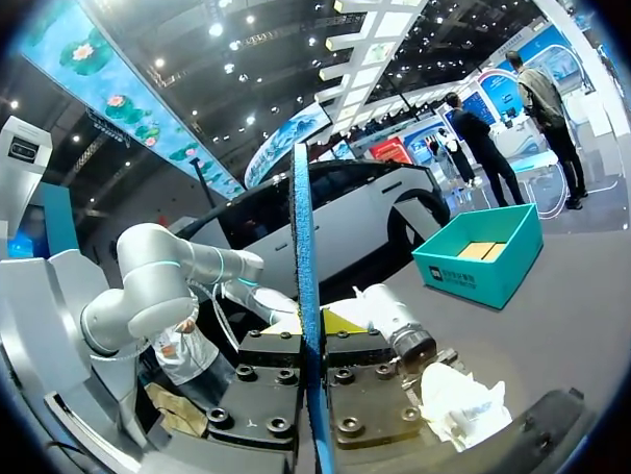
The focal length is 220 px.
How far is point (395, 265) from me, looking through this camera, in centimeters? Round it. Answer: I'd estimate 272 centimeters.
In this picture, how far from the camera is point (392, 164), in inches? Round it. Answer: Point (392, 164) sits about 109 inches away.
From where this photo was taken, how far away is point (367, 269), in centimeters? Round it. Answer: About 270 centimeters from the camera.
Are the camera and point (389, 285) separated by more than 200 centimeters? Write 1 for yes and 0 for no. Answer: 0
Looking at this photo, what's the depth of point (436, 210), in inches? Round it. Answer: That's 109 inches.
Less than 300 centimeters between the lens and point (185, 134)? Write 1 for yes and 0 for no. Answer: 0
